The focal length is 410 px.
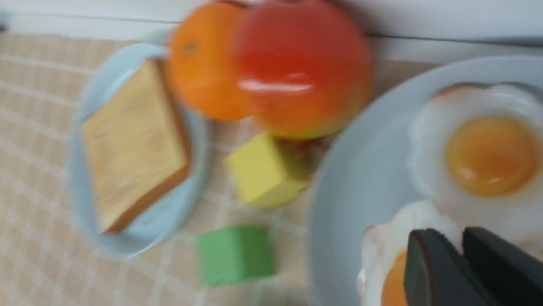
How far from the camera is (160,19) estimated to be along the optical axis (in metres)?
0.37

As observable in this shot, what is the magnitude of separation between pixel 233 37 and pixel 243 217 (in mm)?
133

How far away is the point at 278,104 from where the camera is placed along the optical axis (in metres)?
0.20

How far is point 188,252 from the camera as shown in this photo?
1.063ft

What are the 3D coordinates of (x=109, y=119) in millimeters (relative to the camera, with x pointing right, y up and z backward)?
(-146, 31, -380)

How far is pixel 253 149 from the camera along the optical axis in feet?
0.82

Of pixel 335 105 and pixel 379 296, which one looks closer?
pixel 379 296

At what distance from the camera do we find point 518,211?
0.18 meters

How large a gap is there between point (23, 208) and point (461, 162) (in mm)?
507

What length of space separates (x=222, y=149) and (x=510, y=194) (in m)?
0.20

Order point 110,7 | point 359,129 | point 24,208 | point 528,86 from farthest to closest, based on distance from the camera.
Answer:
point 24,208, point 110,7, point 359,129, point 528,86

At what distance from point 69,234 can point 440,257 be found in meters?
0.43

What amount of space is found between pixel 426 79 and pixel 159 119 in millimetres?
211

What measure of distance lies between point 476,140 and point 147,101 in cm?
25.7

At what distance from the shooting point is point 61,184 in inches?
18.27

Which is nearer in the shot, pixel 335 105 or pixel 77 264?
pixel 335 105

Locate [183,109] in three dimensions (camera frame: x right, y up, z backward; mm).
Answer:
(-72, 36, -341)

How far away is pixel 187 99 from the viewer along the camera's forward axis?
273 mm

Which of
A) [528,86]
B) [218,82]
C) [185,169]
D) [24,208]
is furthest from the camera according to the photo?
[24,208]

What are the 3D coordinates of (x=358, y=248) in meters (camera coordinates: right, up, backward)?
(0.049, -0.054, -0.231)

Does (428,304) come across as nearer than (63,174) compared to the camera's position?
Yes

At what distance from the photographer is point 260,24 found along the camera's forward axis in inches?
7.88

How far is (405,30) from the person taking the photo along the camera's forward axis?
224 mm
